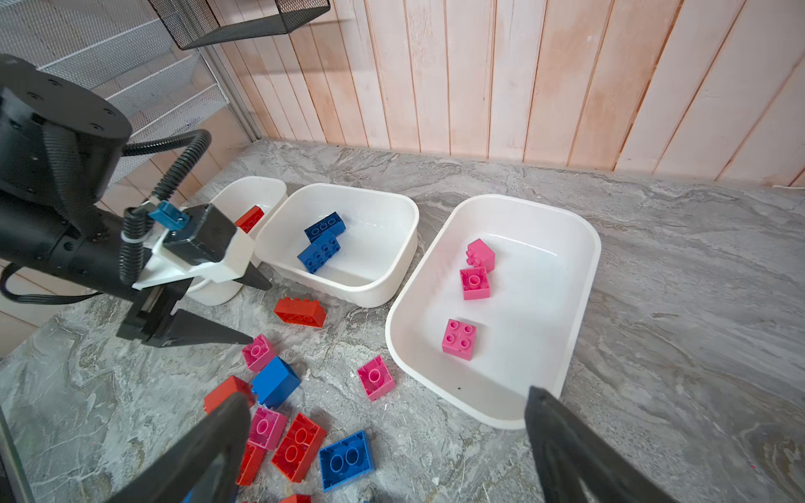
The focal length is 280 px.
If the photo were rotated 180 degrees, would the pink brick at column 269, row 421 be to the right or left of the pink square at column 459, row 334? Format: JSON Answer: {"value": "right"}
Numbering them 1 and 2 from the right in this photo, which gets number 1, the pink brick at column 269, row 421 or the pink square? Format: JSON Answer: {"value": "the pink square"}
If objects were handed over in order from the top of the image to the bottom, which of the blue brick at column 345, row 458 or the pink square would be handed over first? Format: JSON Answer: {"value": "the pink square"}
